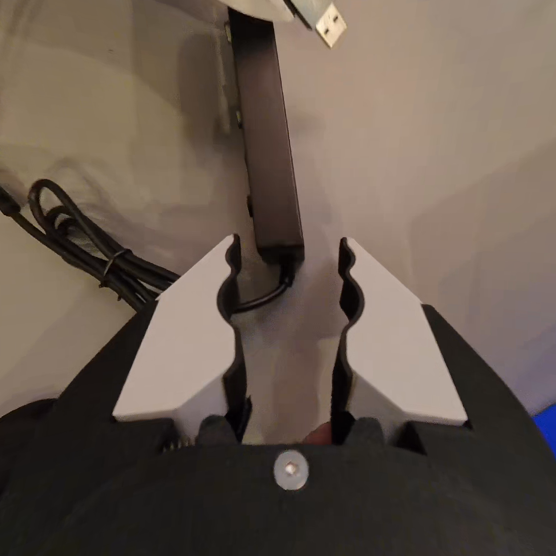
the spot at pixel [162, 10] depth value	7.2 inches
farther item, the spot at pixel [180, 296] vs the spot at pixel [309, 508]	the spot at pixel [180, 296]
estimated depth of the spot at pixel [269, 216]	4.9 inches
